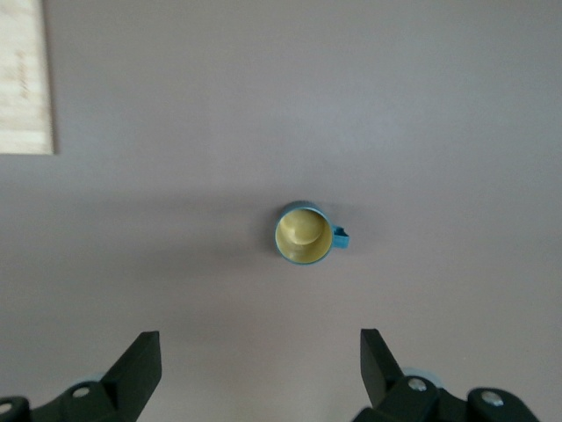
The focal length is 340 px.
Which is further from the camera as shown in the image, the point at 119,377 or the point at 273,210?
the point at 273,210

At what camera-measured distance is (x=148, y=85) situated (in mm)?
526

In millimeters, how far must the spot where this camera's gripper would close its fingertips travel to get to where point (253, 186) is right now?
400

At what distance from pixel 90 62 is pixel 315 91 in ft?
1.158

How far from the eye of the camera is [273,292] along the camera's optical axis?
0.578m

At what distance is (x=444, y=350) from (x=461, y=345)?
0.097ft

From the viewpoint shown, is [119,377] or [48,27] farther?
[48,27]

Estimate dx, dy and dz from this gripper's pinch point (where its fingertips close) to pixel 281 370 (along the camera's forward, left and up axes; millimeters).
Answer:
(439, -8, -222)

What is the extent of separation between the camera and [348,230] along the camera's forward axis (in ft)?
1.827

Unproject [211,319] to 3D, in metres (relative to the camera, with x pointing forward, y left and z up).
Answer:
(0.589, 0.125, -0.186)

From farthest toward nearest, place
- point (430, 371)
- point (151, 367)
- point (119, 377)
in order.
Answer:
1. point (430, 371)
2. point (151, 367)
3. point (119, 377)

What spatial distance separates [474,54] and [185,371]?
70.6 cm

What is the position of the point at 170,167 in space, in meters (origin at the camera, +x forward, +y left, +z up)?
(0.547, 0.181, 0.072)

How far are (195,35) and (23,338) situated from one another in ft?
1.982

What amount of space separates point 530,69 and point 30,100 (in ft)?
2.520

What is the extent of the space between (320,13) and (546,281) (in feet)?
1.855

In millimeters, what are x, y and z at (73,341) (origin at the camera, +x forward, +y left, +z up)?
(603, 376, -231)

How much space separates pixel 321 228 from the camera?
550 mm

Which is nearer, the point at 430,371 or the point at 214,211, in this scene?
the point at 214,211

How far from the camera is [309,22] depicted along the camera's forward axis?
0.505 m

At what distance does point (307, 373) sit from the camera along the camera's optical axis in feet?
1.975

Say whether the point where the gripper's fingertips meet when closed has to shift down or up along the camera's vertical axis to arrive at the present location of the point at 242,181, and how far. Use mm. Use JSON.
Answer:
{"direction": "up", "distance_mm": 109}

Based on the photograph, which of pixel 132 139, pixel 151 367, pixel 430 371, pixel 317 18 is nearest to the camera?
pixel 151 367

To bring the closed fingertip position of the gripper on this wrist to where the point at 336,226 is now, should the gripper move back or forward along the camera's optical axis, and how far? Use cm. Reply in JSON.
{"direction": "forward", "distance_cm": 38.9}

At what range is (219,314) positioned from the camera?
0.587m

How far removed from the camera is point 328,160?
538 millimetres

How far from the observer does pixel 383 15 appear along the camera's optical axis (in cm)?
50.0
